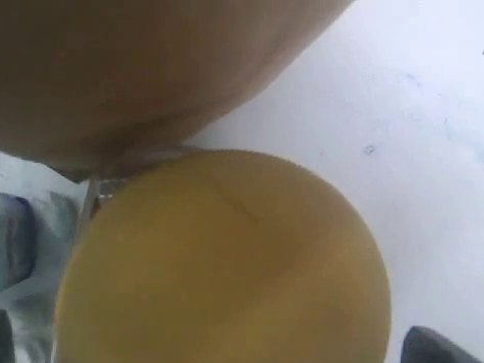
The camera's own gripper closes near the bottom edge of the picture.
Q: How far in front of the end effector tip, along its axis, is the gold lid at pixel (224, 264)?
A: 0.016 meters
